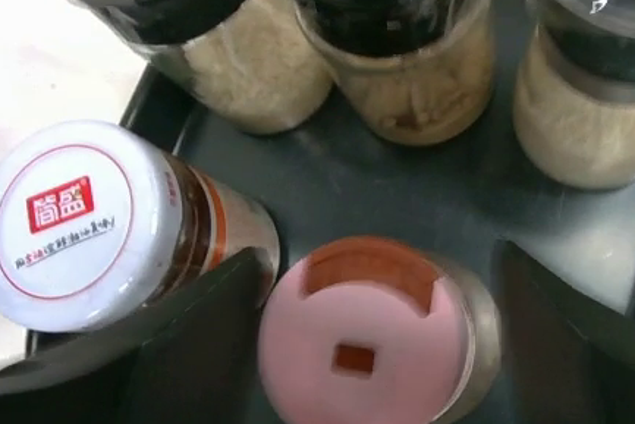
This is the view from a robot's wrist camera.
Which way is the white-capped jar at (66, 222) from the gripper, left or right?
Left.
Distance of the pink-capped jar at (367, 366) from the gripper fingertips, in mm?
34 millimetres.
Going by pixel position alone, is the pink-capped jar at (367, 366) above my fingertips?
No.
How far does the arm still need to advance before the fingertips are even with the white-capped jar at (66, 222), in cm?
1.5 centimetres.
